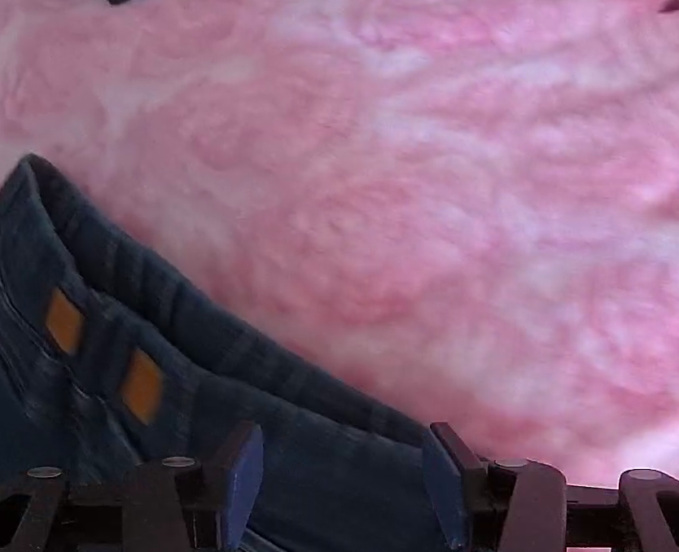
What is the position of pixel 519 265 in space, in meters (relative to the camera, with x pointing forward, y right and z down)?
(0.253, 0.077, -0.005)

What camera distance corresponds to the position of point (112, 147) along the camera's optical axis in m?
0.362

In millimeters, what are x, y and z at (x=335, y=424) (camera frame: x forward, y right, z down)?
(229, -1, 57)

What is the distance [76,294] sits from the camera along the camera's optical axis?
0.300m

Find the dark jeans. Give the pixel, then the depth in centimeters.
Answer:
(83,378), 28.1 centimeters

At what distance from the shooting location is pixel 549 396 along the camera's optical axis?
0.755ft

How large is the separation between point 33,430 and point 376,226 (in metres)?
0.204

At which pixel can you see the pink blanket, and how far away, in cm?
(425, 94), 29.9 cm

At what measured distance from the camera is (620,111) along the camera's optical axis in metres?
0.261

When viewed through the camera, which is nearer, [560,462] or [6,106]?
[560,462]

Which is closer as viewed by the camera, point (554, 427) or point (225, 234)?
point (554, 427)

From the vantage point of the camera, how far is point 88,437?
26.8 cm

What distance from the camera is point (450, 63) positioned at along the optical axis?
30.1cm

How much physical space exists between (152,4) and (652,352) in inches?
15.57

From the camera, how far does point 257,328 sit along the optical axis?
281 mm

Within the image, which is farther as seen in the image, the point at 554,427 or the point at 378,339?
the point at 378,339

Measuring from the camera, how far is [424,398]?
24.6cm

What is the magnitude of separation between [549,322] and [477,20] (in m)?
0.171

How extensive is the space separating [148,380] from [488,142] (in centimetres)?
19.1
